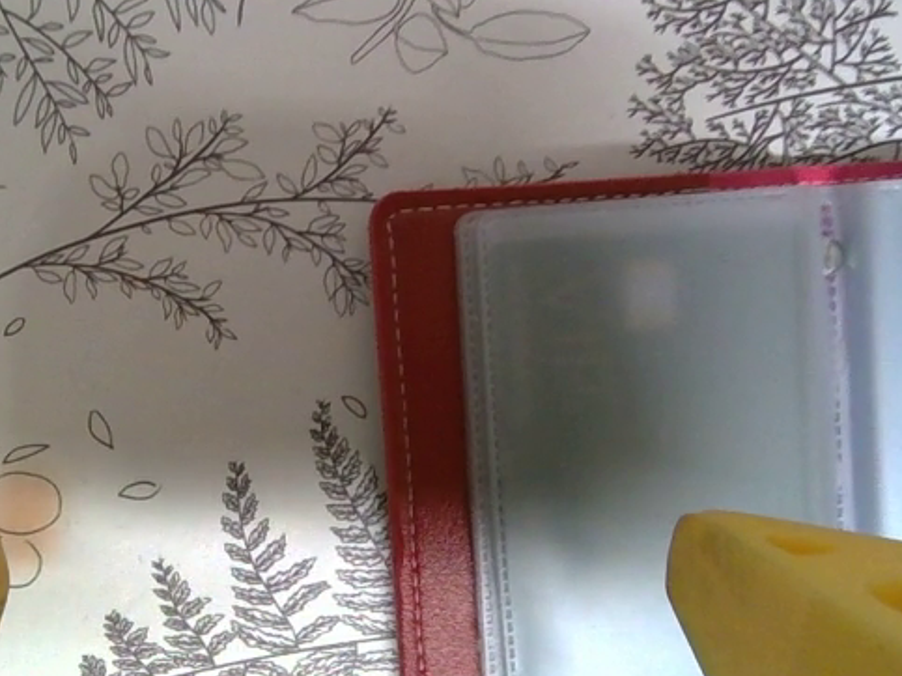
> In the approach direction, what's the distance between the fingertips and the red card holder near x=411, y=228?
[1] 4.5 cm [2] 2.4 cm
1
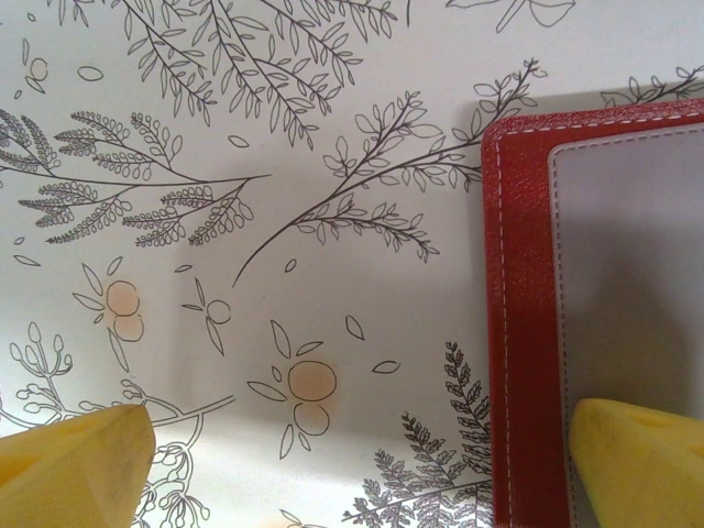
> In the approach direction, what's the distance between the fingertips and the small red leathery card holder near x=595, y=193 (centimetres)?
1.5 cm
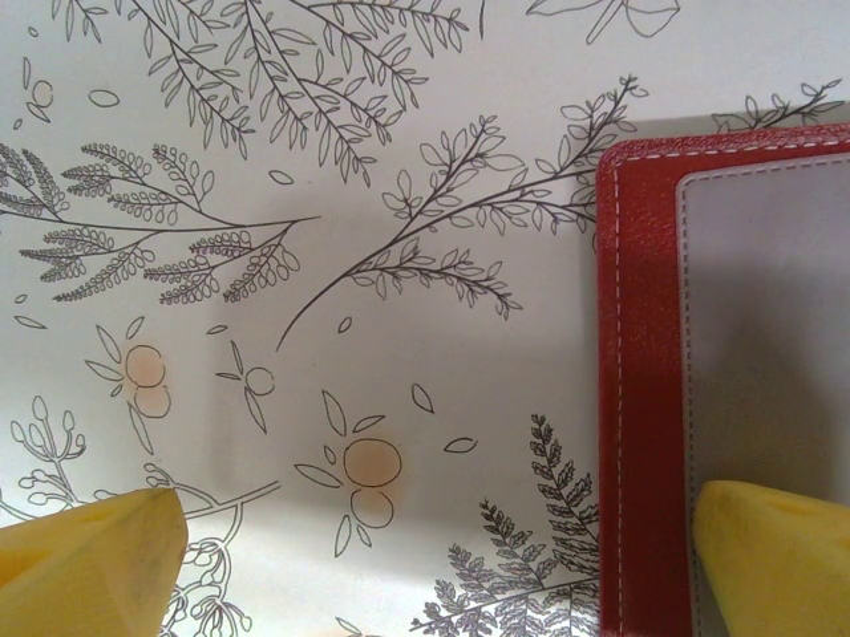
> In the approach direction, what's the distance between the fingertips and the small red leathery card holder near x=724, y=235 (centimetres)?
1.6 cm
